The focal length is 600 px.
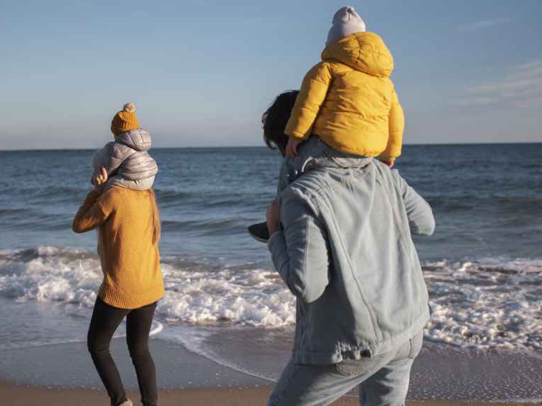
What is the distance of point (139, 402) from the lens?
13.8 feet

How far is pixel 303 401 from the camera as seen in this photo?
1.83m

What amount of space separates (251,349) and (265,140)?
12.0 feet

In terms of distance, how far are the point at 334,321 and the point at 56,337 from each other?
4733 millimetres

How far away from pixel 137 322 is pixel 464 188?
22.4 m

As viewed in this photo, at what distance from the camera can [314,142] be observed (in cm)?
182

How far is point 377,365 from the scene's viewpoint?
5.90 ft

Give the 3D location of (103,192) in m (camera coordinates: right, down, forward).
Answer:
(-0.93, -0.06, 3.35)

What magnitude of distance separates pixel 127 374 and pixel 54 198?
1911cm

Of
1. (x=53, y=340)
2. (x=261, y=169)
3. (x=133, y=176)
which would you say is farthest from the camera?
(x=261, y=169)

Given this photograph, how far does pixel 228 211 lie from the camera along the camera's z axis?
58.5 ft

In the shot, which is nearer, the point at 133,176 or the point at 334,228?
the point at 334,228

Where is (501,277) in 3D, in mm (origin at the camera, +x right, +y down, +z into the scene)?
(3093, 999, 8116)

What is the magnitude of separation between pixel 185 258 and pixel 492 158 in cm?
4264

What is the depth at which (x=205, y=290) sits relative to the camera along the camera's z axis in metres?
7.61

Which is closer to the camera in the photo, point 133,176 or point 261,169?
point 133,176

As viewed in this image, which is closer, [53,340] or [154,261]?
[154,261]

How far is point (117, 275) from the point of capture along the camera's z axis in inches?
130

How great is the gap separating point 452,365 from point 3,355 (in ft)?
12.5

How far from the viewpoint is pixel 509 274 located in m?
8.28

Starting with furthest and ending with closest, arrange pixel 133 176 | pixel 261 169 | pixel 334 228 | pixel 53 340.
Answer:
pixel 261 169 > pixel 53 340 > pixel 133 176 > pixel 334 228

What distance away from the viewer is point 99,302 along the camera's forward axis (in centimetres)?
334

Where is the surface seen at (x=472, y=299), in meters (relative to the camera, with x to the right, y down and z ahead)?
(2.29, 1.10, 6.86)
